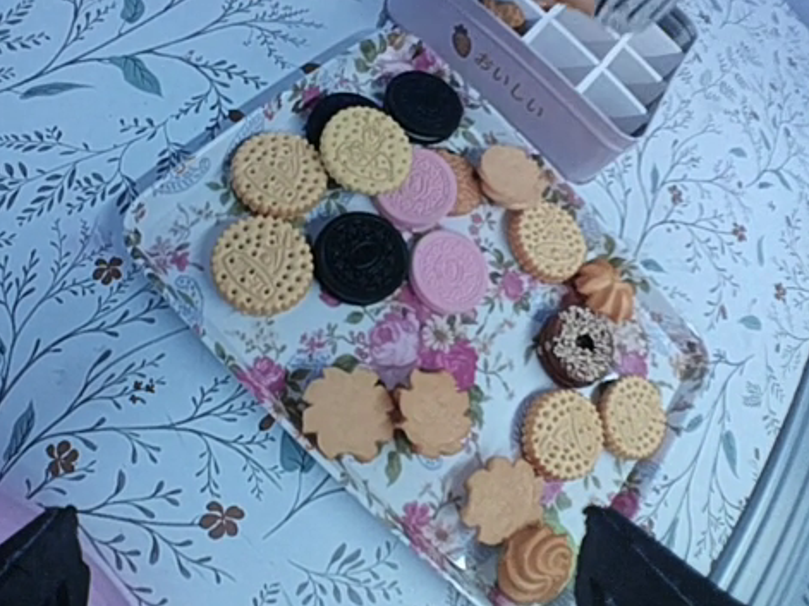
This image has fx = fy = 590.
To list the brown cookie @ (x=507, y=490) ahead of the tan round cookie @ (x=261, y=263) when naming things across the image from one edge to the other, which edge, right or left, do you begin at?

right

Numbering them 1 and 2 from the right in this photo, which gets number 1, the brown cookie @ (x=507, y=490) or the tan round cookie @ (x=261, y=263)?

the brown cookie

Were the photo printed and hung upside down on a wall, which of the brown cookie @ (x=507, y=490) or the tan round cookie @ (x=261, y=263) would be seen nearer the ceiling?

the brown cookie

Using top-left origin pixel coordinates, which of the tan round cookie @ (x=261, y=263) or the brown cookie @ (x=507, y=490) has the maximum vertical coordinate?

the brown cookie

